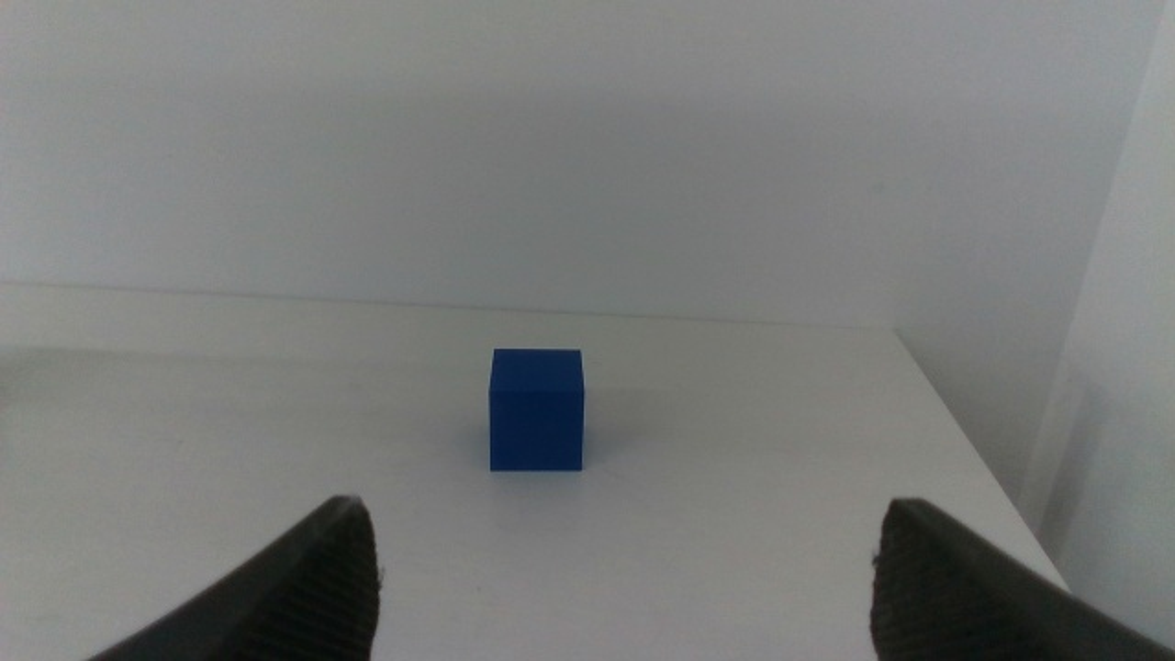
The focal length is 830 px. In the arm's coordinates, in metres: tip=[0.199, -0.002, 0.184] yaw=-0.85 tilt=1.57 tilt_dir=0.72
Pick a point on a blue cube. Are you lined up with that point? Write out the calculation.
Blue cube: at (535, 408)
Where the gripper would land if lowered straight down: below the image
Error right in the image: about -0.030 m
Error up in the image: about 0.294 m
Image right, in the arm's axes = (cos(yaw), sin(yaw)) = (cos(-0.85), sin(-0.85)) = (0.660, -0.751)
Image up, in the arm's axes = (-sin(yaw), cos(yaw)) = (0.751, 0.660)
Move = error right * image right + error up * image up = -0.030 * (0.660, -0.751) + 0.294 * (0.751, 0.660) = (0.201, 0.217) m
Target = tip + move = (0.199, -0.002) + (0.201, 0.217) = (0.400, 0.215) m
Length of the move = sqrt(0.201^2 + 0.217^2) = 0.296 m
Lined up (within 0.02 m)? 0.296 >= 0.02, so no
